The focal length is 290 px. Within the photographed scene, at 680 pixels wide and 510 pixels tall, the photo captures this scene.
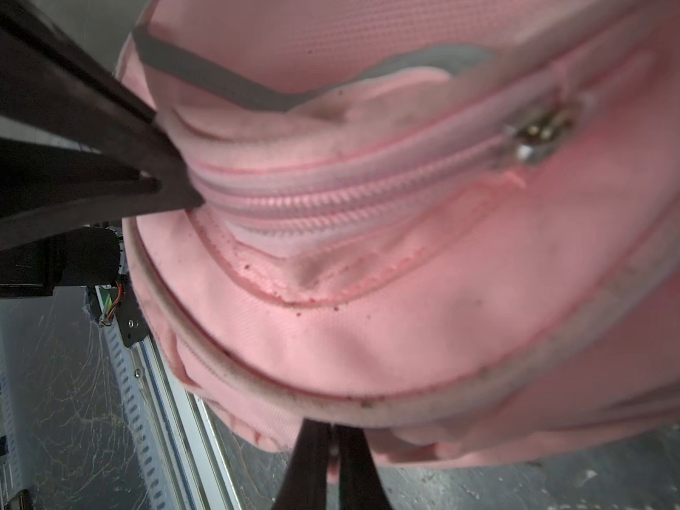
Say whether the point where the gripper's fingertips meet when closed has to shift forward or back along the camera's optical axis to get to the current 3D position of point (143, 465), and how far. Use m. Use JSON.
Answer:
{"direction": "forward", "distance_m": 0.215}

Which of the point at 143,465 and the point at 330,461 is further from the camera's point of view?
the point at 143,465

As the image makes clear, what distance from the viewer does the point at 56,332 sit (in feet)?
1.408

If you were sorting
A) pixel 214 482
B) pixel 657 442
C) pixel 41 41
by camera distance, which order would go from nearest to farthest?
pixel 41 41 → pixel 657 442 → pixel 214 482

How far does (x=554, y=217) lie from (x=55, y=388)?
62.7 cm

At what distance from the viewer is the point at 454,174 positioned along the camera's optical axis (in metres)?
0.062

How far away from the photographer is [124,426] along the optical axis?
1.084 feet

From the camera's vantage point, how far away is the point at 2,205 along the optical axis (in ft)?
0.220

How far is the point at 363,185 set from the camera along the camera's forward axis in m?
0.061

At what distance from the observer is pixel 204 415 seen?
274 mm

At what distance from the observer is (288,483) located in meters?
0.063

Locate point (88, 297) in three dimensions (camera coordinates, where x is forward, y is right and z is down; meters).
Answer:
(0.386, -0.348, 0.054)

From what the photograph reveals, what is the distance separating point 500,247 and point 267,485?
266 mm

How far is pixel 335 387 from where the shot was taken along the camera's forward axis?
0.081 meters

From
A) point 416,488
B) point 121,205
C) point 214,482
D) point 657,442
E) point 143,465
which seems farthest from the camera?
point 143,465

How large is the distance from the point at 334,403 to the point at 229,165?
0.211ft

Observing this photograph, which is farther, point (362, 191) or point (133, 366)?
point (133, 366)

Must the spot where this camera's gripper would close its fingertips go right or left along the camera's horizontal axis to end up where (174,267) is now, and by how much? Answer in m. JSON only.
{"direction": "left", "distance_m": 0.056}

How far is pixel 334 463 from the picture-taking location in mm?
76

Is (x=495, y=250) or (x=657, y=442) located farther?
(x=657, y=442)

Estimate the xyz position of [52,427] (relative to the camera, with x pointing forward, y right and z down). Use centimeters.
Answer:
(41.7, -43.1, 24.3)

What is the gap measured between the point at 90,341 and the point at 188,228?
0.416 m

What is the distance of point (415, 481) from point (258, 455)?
133 millimetres

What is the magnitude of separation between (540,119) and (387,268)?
0.140 ft

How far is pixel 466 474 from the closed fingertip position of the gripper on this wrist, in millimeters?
127

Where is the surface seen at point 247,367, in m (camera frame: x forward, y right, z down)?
(0.091, -0.030, 0.034)

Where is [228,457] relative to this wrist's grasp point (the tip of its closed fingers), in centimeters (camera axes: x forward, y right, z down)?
(16.2, -9.8, 12.2)
